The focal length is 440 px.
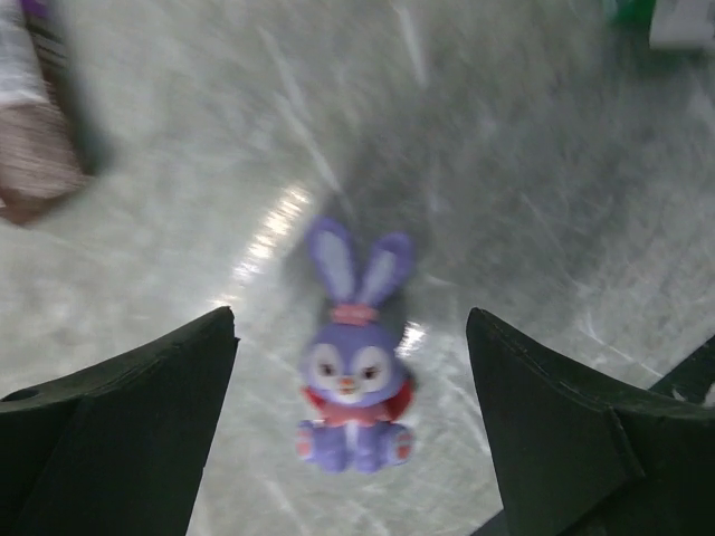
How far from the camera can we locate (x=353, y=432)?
6.13 inches

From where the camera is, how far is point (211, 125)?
0.16m

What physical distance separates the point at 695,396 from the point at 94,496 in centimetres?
19.8

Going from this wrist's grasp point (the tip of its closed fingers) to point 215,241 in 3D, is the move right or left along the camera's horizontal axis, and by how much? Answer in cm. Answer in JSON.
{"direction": "left", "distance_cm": 5.5}

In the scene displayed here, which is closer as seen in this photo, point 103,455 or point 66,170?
point 103,455

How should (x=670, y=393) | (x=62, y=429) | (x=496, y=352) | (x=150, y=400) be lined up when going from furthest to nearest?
(x=670, y=393), (x=496, y=352), (x=150, y=400), (x=62, y=429)

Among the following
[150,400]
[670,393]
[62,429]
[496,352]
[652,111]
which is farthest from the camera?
[670,393]

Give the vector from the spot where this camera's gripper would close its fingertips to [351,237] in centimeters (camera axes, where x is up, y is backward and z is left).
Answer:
(2.9, -1.7, 0.0)

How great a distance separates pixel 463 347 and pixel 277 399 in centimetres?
8.4

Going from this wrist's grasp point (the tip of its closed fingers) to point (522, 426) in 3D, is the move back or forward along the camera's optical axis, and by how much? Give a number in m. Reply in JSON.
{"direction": "back", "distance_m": 0.050}

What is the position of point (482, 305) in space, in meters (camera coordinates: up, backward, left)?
(-0.015, -0.167, -0.044)

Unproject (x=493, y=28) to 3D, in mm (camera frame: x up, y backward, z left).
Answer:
(76, -140, -41)

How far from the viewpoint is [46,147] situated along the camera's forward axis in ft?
0.50

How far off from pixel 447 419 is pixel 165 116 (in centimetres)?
16.3

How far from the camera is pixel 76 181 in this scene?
0.16 m

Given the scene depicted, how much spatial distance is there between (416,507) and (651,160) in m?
0.17

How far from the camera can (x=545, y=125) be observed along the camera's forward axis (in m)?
0.15

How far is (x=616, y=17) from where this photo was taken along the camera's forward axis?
0.13 metres

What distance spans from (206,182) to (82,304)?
3.30 inches

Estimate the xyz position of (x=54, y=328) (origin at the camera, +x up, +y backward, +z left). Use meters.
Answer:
(-0.029, -0.198, 0.142)

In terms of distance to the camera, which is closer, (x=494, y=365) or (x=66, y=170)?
(x=494, y=365)

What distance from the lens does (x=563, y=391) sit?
0.08 meters

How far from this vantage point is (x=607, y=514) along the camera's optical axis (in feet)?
0.22

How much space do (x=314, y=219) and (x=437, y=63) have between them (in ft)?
0.23

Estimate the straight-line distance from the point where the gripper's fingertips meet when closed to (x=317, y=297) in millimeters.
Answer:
30

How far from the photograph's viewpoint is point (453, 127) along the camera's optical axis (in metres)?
0.15

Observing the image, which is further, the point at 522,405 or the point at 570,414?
the point at 522,405
